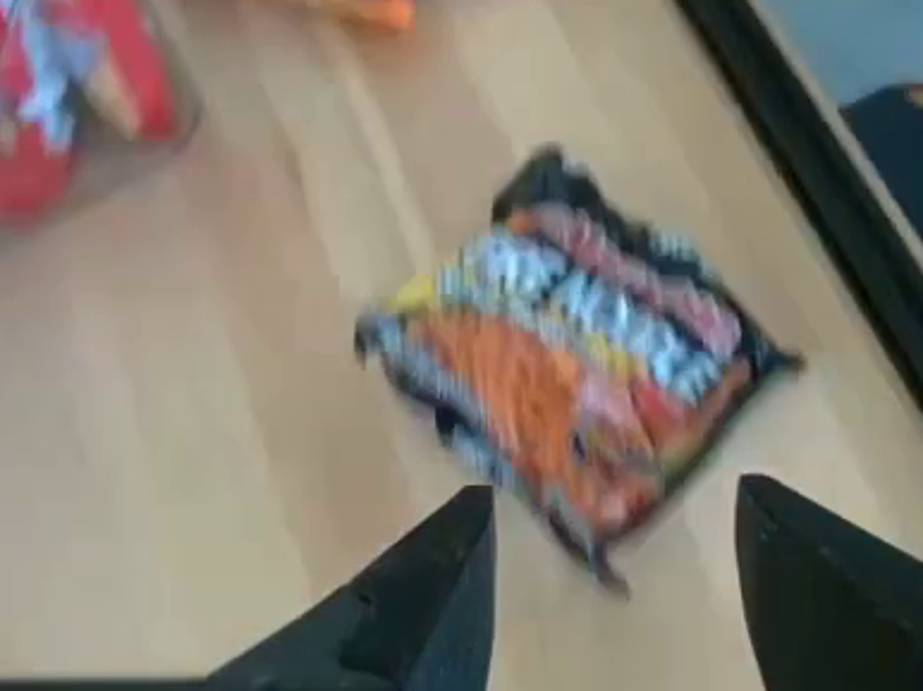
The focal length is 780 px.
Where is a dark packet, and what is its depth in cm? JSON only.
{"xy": [577, 367], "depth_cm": 27.6}
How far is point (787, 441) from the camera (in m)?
0.291
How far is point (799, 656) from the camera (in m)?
0.084
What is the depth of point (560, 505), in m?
0.266
